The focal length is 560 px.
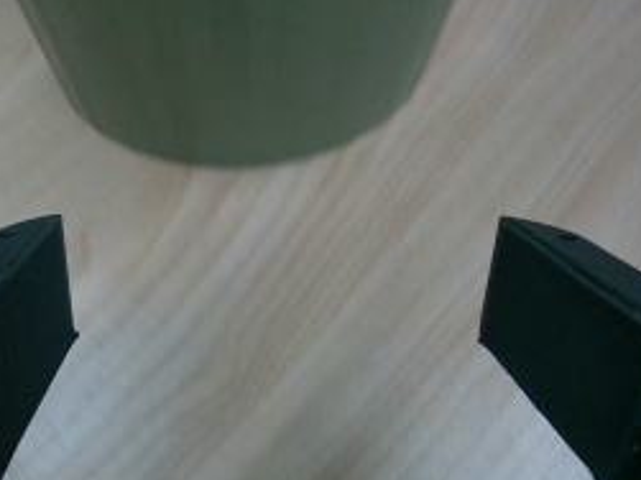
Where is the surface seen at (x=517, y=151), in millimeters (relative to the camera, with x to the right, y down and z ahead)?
(70, -32, 213)

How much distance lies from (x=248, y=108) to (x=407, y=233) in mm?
66

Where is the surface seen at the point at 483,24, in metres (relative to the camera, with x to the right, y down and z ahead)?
(0.070, -0.095, 0.257)

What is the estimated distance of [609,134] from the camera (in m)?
0.221

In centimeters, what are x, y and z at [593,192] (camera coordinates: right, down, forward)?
(9.2, -1.6, 20.4)

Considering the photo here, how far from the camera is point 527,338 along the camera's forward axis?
0.320 ft

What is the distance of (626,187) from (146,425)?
0.176 metres

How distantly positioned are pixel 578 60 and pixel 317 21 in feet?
0.455

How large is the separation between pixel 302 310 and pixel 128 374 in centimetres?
5.5

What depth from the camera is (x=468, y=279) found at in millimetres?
182

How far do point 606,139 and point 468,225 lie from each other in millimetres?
69

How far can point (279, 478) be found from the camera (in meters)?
0.145

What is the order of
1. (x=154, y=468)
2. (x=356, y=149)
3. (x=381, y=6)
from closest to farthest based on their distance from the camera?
(x=154, y=468) → (x=381, y=6) → (x=356, y=149)

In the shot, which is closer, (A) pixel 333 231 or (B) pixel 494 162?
(A) pixel 333 231

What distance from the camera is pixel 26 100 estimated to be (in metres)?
0.214

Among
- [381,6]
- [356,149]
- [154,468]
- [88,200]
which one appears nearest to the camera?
[154,468]

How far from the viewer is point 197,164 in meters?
0.199

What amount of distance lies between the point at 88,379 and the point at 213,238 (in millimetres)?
60

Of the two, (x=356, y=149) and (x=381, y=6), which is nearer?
(x=381, y=6)

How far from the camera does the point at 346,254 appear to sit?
0.184 meters

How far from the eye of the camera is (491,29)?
10.02 inches

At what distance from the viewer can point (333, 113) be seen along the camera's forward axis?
0.628 feet
